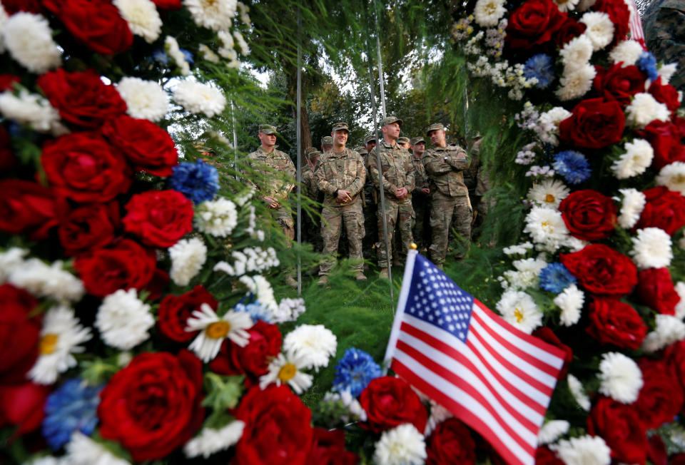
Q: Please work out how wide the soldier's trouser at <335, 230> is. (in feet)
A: About 1.5 feet
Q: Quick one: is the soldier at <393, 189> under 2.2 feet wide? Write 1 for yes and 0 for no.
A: 1
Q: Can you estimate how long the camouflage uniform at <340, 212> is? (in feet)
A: About 4.3 feet
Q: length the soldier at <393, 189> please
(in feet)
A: About 6.2 feet
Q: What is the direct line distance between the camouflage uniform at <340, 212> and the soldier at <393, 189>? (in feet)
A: About 2.2 feet
